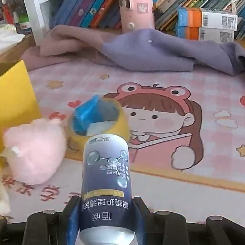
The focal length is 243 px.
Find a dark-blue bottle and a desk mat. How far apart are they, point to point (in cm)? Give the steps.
Dark-blue bottle: pixel (105, 185), depth ≈ 13.1 cm
Desk mat: pixel (227, 175), depth ≈ 28.7 cm
Difference in the image plane ≈ 16.0 cm
Depth difference = 28.7 − 13.1 = 15.6 cm
Distance = √(difference in the image plane² + depth difference²) = √(16.0² + 15.6²) = 22.3 cm
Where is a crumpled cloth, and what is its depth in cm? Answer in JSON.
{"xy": [145, 52], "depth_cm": 47.6}
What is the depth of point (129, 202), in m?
0.13
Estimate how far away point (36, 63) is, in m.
0.58
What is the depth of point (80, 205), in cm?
13.1
